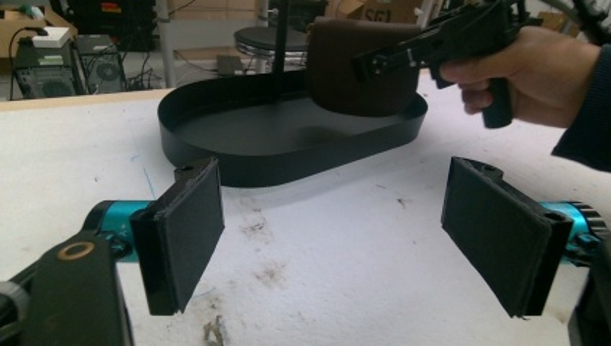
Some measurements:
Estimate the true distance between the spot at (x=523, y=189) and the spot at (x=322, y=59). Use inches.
8.9 inches

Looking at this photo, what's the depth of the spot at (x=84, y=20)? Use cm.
217.2 centimetres

